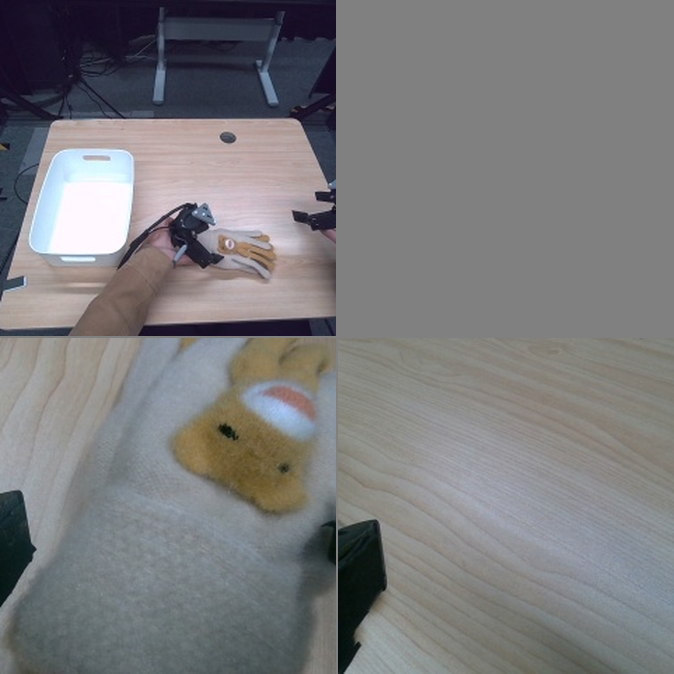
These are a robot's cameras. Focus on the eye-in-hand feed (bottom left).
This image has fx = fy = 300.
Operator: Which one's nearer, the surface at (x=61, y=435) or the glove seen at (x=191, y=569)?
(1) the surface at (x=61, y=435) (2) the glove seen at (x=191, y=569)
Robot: 2
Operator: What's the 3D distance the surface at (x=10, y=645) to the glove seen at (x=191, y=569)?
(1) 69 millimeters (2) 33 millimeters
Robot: 1
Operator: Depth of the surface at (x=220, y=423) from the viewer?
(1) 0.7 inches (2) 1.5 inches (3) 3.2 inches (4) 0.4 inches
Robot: 3
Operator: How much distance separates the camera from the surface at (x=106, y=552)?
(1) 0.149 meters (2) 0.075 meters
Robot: 2
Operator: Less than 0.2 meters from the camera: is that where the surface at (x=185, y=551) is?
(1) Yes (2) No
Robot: 1
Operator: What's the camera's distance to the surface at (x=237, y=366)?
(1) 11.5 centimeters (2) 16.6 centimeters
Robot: 1
